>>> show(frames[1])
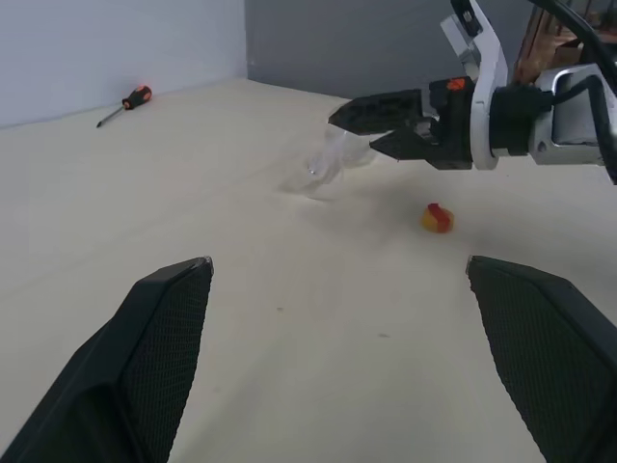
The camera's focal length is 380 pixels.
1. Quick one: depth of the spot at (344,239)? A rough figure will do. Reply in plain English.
Along the camera's viewing axis, the spot at (344,239) is 329 millimetres out.
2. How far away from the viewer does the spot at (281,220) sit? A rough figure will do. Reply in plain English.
The distance from the camera to the spot at (281,220) is 354 millimetres.
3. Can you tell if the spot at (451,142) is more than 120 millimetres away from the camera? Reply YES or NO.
YES
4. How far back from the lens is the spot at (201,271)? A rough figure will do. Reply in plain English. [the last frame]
From the lens, the spot at (201,271) is about 94 millimetres away.
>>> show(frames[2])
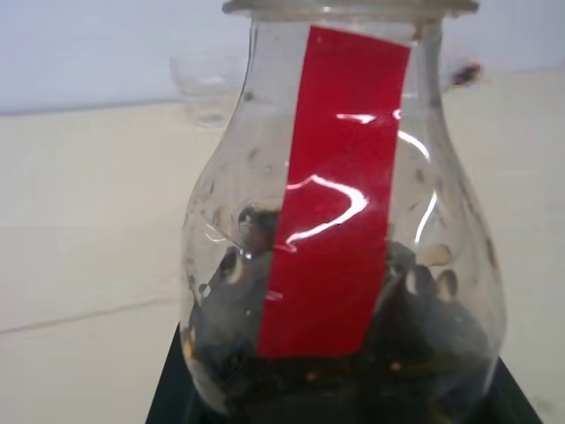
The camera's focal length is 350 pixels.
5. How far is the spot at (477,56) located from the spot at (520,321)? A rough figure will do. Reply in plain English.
Going straight from the spot at (477,56) to the spot at (520,321) covers 562 millimetres.
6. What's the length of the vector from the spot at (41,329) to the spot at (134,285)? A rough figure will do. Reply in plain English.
A string stretched from the spot at (41,329) to the spot at (134,285) would measure 57 millimetres.
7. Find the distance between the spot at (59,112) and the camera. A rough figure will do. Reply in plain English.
Judging by eye, the spot at (59,112) is 503 millimetres from the camera.
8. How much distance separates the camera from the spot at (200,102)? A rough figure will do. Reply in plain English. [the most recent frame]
The range from the camera to the spot at (200,102) is 474 millimetres.
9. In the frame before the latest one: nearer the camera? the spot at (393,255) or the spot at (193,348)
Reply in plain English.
Weighing the spot at (393,255) against the spot at (193,348) for camera distance, the nearer is the spot at (193,348).
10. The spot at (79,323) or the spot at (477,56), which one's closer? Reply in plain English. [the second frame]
For the spot at (477,56) versus the spot at (79,323), closer to the camera is the spot at (79,323).
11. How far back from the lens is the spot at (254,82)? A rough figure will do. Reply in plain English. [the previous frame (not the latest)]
The photo places the spot at (254,82) at a depth of 875 millimetres.
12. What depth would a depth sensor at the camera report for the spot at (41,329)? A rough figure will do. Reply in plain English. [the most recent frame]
The photo places the spot at (41,329) at a depth of 204 millimetres.
